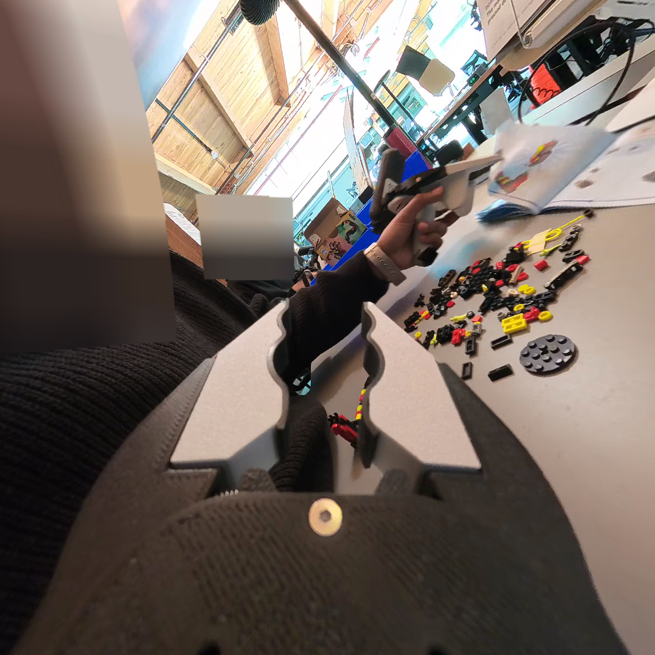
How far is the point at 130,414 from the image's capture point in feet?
0.704

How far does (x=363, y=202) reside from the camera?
3.800 ft

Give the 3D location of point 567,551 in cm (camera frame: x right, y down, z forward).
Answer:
(4.3, 4.0, 4.9)

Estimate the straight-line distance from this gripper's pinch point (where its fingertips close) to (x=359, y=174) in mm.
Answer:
1408

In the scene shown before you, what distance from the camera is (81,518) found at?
5.3 cm

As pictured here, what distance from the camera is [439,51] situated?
13.786 feet

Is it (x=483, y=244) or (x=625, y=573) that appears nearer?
(x=625, y=573)

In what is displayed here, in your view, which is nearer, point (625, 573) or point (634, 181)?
point (625, 573)

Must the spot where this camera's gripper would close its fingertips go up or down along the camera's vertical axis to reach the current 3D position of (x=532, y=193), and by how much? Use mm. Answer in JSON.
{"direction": "up", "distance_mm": 136}

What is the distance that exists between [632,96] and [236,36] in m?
4.829

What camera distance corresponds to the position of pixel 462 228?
47.1cm

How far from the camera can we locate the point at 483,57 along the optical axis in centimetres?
342.4

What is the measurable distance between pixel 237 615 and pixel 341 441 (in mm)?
287

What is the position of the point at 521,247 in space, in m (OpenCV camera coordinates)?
(0.197, -0.081, 0.279)

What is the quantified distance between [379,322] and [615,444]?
128 mm

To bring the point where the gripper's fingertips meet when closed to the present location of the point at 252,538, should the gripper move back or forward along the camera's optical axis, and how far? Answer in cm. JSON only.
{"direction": "back", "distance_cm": 10.6}

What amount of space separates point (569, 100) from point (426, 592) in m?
0.763

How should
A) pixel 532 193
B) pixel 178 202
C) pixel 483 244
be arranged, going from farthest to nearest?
pixel 178 202 > pixel 483 244 > pixel 532 193

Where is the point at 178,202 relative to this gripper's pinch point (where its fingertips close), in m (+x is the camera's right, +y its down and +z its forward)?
(-2.537, -2.110, 4.518)

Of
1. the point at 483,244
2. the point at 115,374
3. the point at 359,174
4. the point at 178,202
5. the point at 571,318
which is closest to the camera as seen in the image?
the point at 571,318

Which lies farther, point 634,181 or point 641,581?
point 634,181

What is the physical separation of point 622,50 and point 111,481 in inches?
92.59

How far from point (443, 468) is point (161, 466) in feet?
0.208

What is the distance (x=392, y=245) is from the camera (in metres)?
0.421

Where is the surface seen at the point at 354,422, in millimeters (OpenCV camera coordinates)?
(29, 100, 289)

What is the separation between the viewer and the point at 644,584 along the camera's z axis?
9.8 cm

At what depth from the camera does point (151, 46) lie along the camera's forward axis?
1.957m
